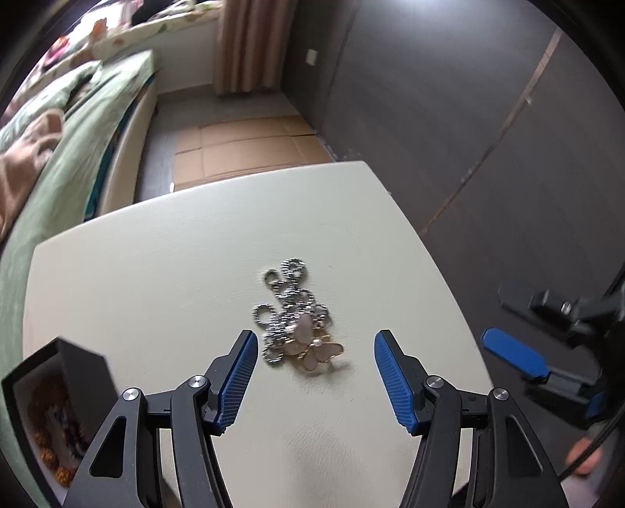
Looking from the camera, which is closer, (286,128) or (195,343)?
(195,343)

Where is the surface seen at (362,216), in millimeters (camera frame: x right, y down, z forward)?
(47, -53, 228)

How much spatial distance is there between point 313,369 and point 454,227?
1.800 feet

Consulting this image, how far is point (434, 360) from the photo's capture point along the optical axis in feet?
0.56

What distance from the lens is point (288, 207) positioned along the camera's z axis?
0.714 ft

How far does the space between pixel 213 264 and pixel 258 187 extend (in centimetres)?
9.3

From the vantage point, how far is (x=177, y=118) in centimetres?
97.6

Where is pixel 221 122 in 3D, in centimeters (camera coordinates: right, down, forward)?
(-47.7, -76.4, 100.1)

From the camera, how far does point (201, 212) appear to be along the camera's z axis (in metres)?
0.20

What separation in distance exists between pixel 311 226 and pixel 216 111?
4.306ft

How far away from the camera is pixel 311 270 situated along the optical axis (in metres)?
0.19

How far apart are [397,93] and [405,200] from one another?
0.34 metres

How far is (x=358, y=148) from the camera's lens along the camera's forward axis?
2.640 feet

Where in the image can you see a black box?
(59, 371)

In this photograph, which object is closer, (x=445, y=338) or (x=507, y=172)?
(x=445, y=338)

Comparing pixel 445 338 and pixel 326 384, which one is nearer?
pixel 326 384

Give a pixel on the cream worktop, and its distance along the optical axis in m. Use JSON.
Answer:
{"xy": [156, 281], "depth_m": 0.160}

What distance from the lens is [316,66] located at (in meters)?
0.85

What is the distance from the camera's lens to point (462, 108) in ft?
1.26
